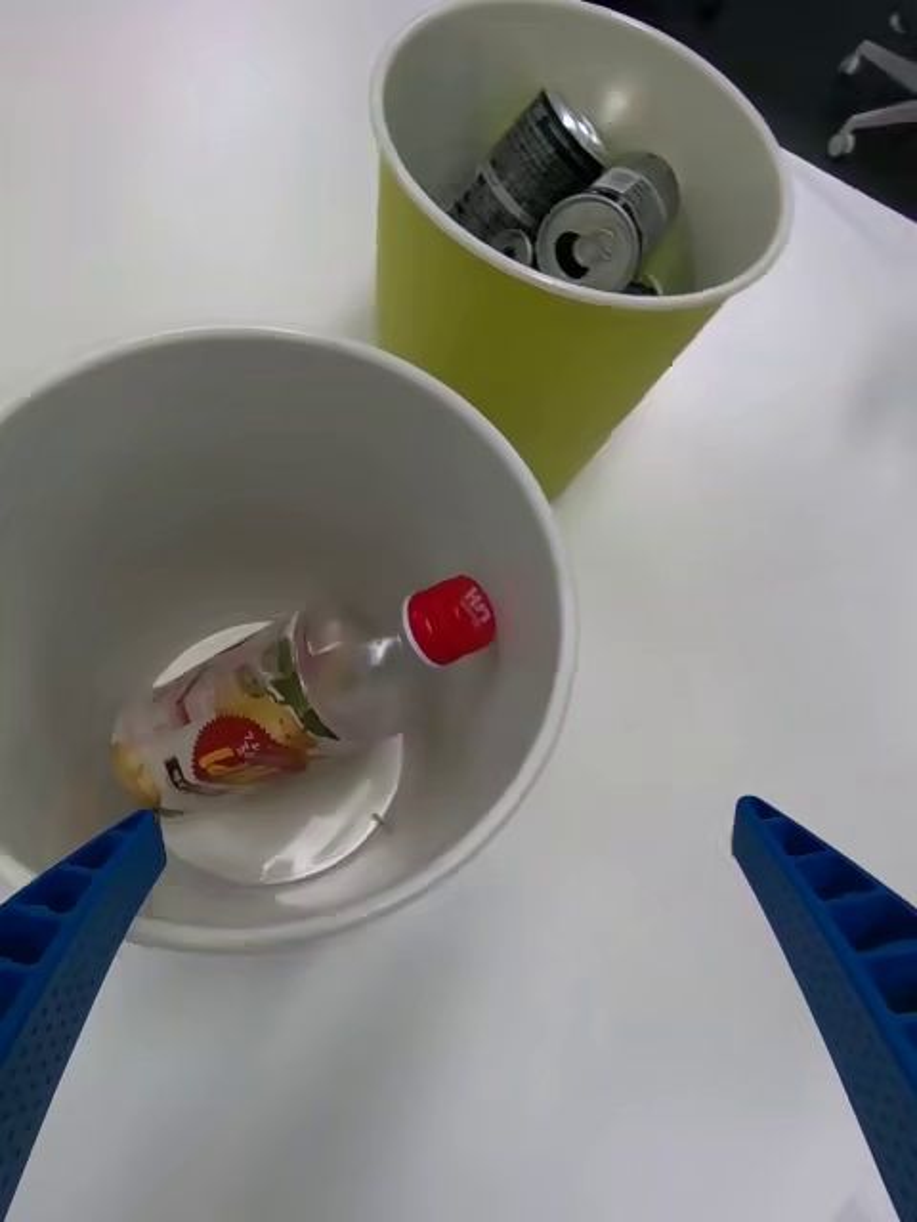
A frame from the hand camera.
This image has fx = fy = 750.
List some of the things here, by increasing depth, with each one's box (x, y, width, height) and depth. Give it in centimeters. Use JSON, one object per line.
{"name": "clear plastic bottle", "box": [111, 577, 386, 234], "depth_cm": 30.8}
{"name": "white bucket", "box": [0, 330, 575, 621], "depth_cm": 32.4}
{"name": "yellow-green bucket", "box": [373, 0, 418, 495], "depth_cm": 35.8}

